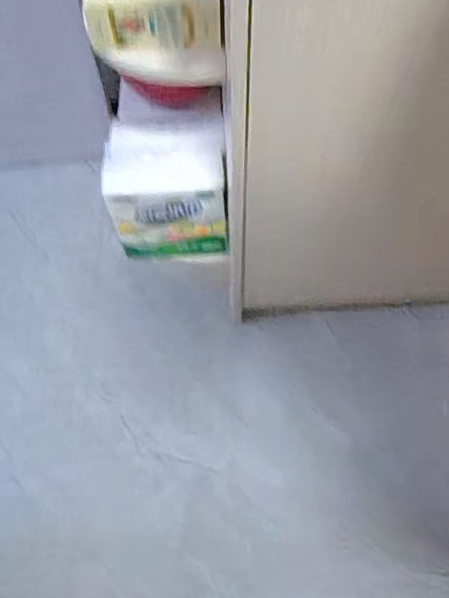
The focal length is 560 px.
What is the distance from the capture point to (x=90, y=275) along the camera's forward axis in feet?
4.087

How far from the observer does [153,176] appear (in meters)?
0.959

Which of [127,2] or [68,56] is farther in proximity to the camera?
[68,56]

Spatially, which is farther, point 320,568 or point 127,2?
point 320,568

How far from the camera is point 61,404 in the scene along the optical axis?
3.644 ft

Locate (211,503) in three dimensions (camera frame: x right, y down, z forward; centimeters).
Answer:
(-2.3, 34.8, 104.9)

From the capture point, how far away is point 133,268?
1263 millimetres

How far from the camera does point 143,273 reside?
4.128 ft

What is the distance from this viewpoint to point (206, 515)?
1.043 m

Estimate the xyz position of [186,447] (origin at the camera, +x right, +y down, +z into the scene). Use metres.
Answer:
(-0.072, 0.263, 1.088)

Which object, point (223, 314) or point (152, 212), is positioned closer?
point (152, 212)

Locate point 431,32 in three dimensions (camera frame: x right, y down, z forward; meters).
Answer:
(0.234, -0.302, 0.597)

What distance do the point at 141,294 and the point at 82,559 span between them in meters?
0.497

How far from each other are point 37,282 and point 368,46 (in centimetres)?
85.7

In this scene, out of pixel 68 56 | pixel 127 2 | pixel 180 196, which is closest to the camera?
pixel 127 2

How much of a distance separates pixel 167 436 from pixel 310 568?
0.323m

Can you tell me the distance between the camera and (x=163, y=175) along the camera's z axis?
3.149 feet

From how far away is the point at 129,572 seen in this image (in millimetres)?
1013

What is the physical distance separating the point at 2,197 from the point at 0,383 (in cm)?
44.4

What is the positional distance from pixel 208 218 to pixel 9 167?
0.596m

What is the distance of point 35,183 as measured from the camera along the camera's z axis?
1.340 m

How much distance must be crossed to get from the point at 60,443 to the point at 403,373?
66.3cm

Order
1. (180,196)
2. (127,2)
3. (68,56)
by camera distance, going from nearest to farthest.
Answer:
(127,2) → (180,196) → (68,56)
